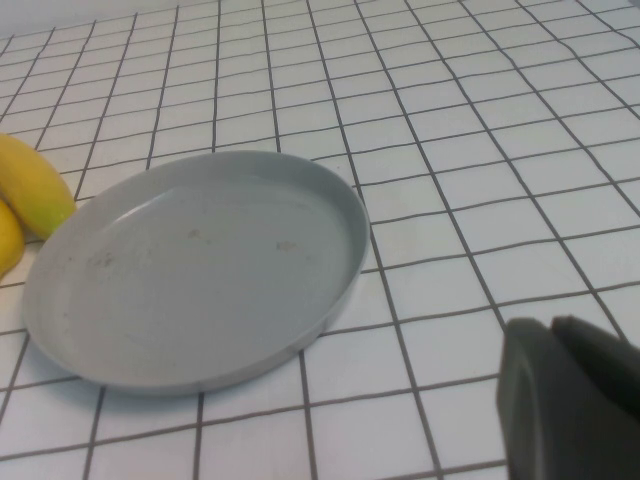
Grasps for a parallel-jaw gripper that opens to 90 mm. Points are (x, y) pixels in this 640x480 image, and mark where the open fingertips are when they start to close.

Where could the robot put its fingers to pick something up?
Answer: [[326, 265], [390, 268]]

